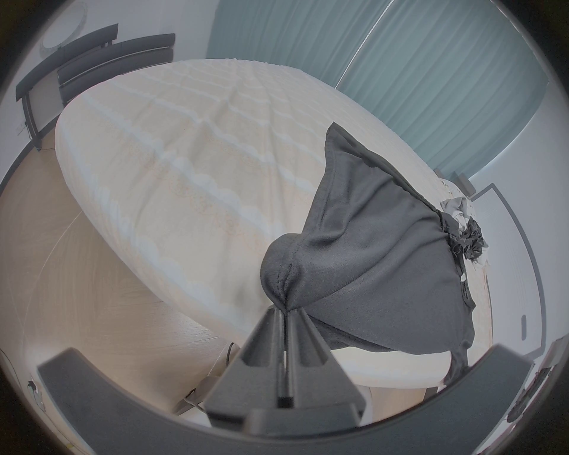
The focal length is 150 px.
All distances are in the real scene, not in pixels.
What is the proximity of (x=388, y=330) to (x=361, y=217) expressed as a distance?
0.131 metres

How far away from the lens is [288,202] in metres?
0.153

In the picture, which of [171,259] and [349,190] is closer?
[171,259]

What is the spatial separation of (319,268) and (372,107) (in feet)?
5.578

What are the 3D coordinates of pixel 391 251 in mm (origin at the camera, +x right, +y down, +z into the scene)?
(130, 29, 163)

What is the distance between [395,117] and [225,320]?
1801mm

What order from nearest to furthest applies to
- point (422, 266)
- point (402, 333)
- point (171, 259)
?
point (171, 259)
point (402, 333)
point (422, 266)

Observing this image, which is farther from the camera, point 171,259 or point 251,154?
point 251,154

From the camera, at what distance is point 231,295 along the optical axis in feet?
0.327

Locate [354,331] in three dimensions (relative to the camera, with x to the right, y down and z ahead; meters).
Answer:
(0.061, 0.091, 0.111)

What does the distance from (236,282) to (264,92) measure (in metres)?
0.393

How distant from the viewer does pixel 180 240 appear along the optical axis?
10.3 centimetres

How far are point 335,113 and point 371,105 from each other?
1210 mm

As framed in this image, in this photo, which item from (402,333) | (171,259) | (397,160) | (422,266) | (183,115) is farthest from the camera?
(397,160)

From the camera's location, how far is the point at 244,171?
0.153 metres

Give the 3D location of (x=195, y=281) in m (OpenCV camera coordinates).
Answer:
(-0.064, 0.039, 0.098)

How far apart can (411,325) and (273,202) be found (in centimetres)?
21.6

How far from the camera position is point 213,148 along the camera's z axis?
152 mm

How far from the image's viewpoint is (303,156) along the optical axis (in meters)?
0.204

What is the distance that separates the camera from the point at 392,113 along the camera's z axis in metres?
1.029

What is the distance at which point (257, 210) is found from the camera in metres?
0.137

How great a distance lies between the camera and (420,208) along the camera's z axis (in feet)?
0.939
